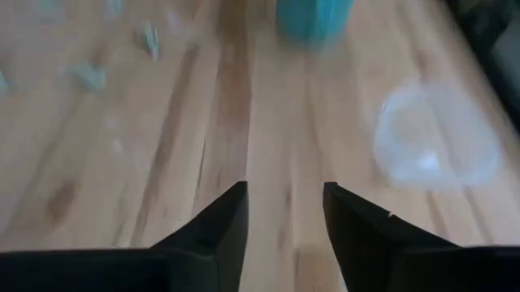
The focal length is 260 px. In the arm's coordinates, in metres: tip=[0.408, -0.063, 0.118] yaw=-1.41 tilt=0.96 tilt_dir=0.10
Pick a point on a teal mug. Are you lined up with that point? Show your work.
Teal mug: at (311, 19)
Spot straight below the gripper: (263, 256)
Error right in the picture ≈ 0.054 m
Error up in the picture ≈ 0.268 m
Picture right, in the arm's axes = (cos(yaw), sin(yaw)) = (cos(-1.41), sin(-1.41)) = (0.160, -0.987)
Picture up, in the arm's axes = (-sin(yaw), cos(yaw)) = (0.987, 0.160)
Move = error right × picture right + error up × picture up = 0.054 × (0.160, -0.987) + 0.268 × (0.987, 0.160) = (0.273, -0.010) m
New position = tip + move = (0.408, -0.063) + (0.273, -0.010) = (0.681, -0.073) m
Length of the move = √(0.273² + (-0.010)²) = 0.273 m
Lined up (within 0.02 m)? 0.273 ≥ 0.02, so no
